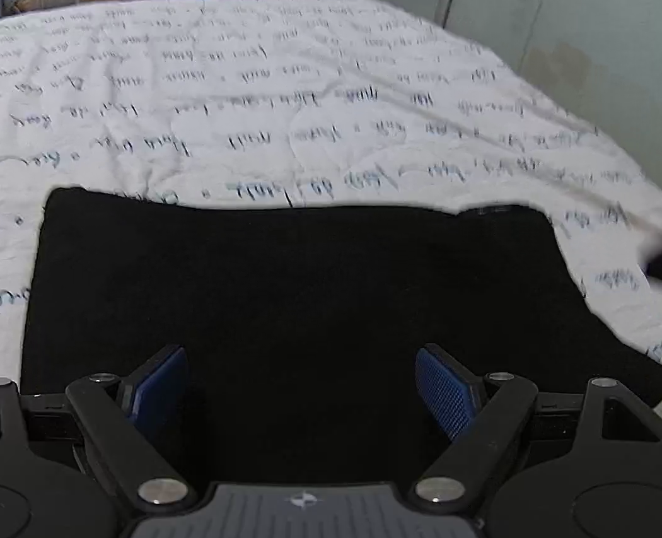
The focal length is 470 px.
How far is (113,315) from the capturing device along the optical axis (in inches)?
7.29

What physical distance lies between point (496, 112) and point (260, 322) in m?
0.356

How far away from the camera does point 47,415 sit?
8.3 centimetres

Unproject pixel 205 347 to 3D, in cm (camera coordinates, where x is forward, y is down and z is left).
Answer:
(17.6, 3.1, 4.8)

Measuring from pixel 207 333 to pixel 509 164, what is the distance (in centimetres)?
29.2

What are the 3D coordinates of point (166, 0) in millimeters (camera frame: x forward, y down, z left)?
(595, -402, 246)

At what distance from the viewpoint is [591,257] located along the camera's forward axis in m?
0.299

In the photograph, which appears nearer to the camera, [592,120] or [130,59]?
[130,59]

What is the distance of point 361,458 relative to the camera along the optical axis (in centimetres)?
15.6

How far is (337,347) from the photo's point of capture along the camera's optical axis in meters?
0.184

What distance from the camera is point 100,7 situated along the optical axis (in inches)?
21.57

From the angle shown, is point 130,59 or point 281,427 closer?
point 281,427

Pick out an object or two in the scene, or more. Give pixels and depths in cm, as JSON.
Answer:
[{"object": "folded pants", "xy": [294, 299], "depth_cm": 19.8}, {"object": "bed", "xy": [243, 103], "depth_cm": 37.2}]

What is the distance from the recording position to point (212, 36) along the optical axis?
49.0 cm

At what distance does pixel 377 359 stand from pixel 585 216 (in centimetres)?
25.1

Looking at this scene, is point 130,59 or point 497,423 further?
point 130,59

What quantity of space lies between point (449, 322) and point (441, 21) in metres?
1.042

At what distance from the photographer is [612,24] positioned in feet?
1.977
